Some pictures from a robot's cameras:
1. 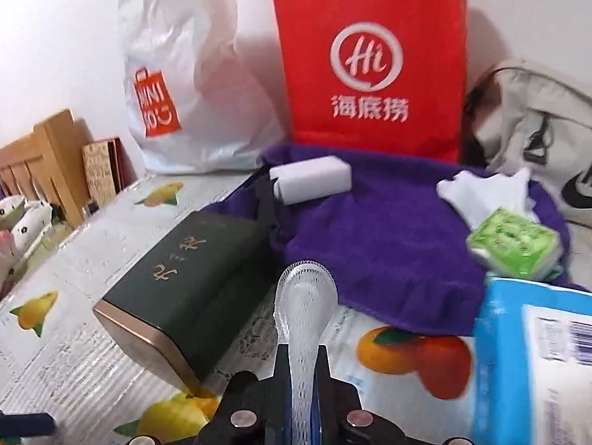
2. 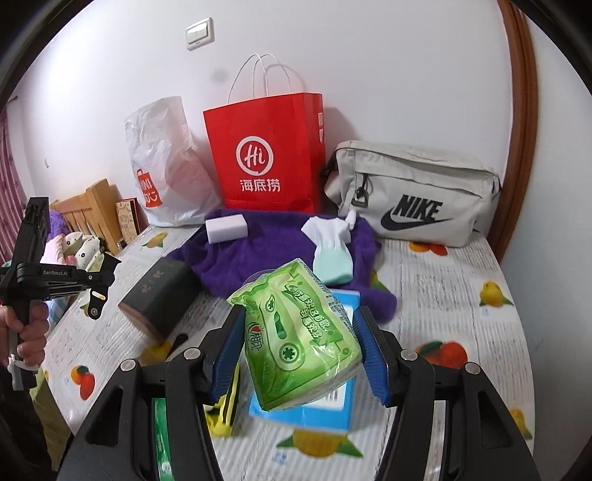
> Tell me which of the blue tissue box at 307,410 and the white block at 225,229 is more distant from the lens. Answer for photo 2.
the white block
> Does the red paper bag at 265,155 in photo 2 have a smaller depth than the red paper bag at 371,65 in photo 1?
no
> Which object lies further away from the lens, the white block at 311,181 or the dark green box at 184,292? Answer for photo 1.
the white block
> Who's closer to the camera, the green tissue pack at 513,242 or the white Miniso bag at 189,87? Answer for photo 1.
the green tissue pack
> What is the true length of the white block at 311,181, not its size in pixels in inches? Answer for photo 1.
3in
